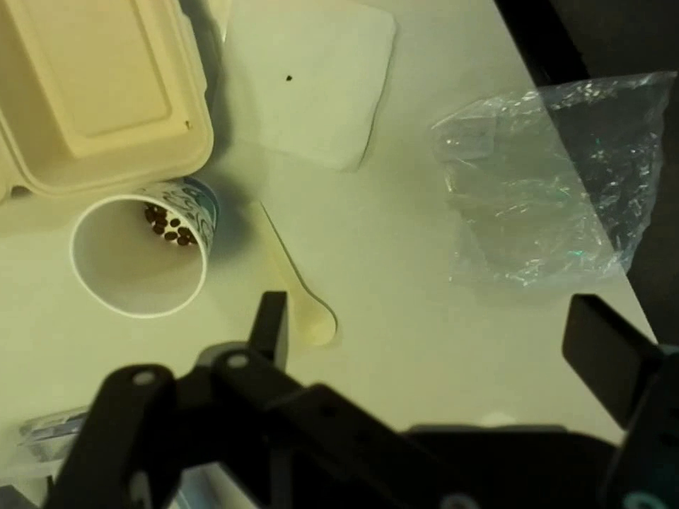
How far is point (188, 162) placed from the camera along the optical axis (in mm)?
380

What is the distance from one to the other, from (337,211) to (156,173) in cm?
14.7

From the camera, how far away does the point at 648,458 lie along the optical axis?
79 millimetres

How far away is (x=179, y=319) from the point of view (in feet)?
1.574

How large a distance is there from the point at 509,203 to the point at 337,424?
38.1cm

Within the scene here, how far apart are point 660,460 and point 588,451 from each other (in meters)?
0.013

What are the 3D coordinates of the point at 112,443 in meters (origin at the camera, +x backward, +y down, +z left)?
(-0.088, 0.032, 0.039)

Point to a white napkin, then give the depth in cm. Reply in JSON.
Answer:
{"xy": [314, 85], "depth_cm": 39.9}

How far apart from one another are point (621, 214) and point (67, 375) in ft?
1.732

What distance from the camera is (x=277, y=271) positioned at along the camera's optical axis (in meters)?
0.458

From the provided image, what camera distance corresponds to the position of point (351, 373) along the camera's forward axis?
500mm

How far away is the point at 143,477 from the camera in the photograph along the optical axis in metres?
0.084

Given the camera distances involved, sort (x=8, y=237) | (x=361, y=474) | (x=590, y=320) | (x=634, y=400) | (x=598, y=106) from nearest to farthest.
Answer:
(x=361, y=474), (x=634, y=400), (x=590, y=320), (x=598, y=106), (x=8, y=237)

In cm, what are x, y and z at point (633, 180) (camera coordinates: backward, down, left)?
(-42.4, -5.9, -23.6)

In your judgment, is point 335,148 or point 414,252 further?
point 414,252

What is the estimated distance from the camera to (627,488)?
0.073 m

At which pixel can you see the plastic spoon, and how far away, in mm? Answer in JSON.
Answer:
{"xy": [287, 275], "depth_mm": 457}

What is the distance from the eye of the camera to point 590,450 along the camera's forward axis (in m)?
0.092

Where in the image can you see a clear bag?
(529, 191)

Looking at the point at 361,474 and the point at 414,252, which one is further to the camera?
the point at 414,252
